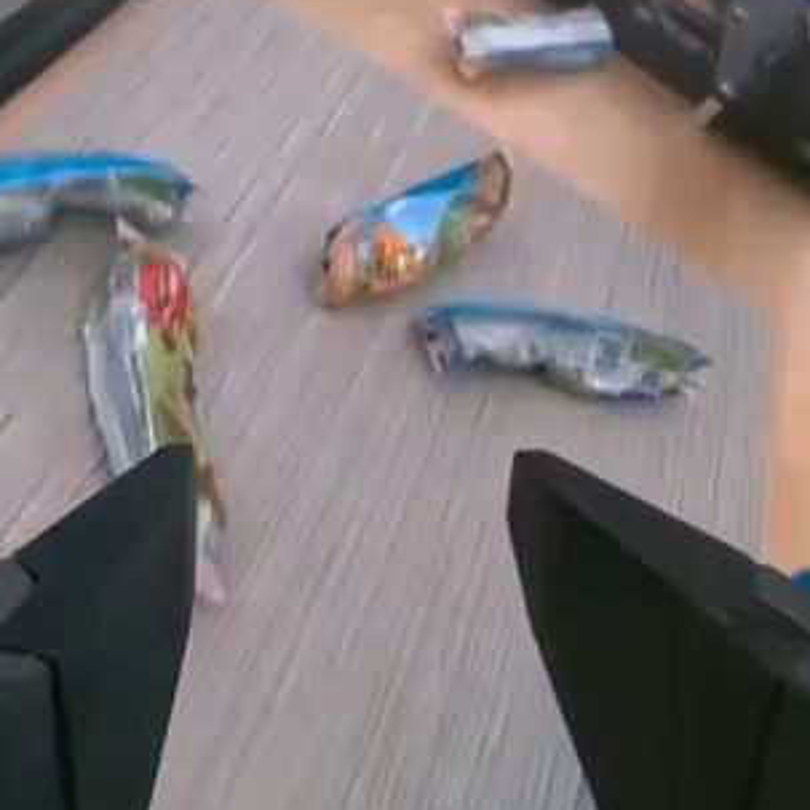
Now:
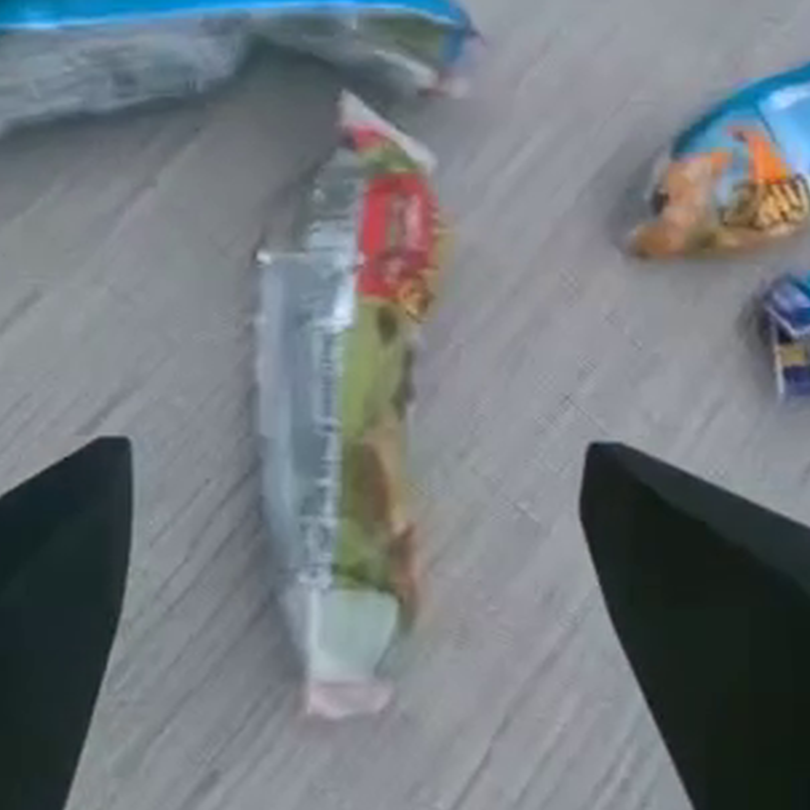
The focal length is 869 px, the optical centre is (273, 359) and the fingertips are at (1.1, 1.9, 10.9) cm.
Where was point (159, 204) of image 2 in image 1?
[10, 307]
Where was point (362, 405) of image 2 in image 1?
[162, 385]
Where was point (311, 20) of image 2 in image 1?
[89, 182]
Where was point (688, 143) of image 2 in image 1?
[337, 230]
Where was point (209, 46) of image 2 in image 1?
[31, 202]
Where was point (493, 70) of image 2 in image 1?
[213, 211]
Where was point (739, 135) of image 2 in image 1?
[367, 223]
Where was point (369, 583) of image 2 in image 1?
[197, 502]
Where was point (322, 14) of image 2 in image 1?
[95, 178]
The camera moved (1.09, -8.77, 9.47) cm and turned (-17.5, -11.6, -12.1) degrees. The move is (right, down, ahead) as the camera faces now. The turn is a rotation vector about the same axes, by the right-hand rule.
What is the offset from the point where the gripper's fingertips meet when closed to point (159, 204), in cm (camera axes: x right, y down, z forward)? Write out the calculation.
Match in image 1: (10, 307)
Lens distortion: small
With the camera's turn undone = (10, 307) rotated by (17.5, 11.6, 12.1) degrees = (227, -3)
Disparity in y = -3 - 204 = -207 px
Pixels from centre = -3 - 359 = -362 px
Depth = (focal length * move down - pixels from centre * move ahead) / disparity = (869 * (-8.77) - (-362) * 9.47) / (-207) = (-7621.13 - (-3428.14)) / (-207) = -4192.99 / (-207) = 20.3 cm
Right of the camera = (x - centre x) * depth / focal length = (159 - 273) * 20.3 / 869 = -2.7 cm
Down from the camera = (y - centre y) * depth / focal length = (204 - 359) * 20.3 / 869 = -3.6 cm
Offset = (right, down, depth) - fingertips = (-2.7, -3.6, 20.3) - (1.1, 1.9, 10.9) = (-3.8, -5.5, 9.4) cm
Would the fingertips close on that exact spot? no
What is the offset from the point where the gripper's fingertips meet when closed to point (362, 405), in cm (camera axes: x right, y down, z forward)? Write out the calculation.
Match in image 1: (162, 385)
Lens distortion: small
With the camera's turn undone = (162, 385) rotated by (17.5, 11.6, 12.1) degrees = (364, 109)
Disparity in y = 109 - 405 = -296 px
Pixels from centre = 109 - 359 = -250 px
Depth = (focal length * move down - pixels from centre * move ahead) / disparity = (869 * (-8.77) - (-250) * 9.47) / (-296) = (-7621.13 - (-2367.5)) / (-296) = -5253.63 / (-296) = 17.7 cm
Right of the camera = (x - centre x) * depth / focal length = (362 - 273) * 17.7 / 869 = 1.8 cm
Down from the camera = (y - centre y) * depth / focal length = (405 - 359) * 17.7 / 869 = 0.9 cm
Offset = (right, down, depth) - fingertips = (1.8, 0.9, 17.7) - (1.1, 1.9, 10.9) = (0.7, -1.0, 6.8) cm
Would the fingertips close on that exact spot? no
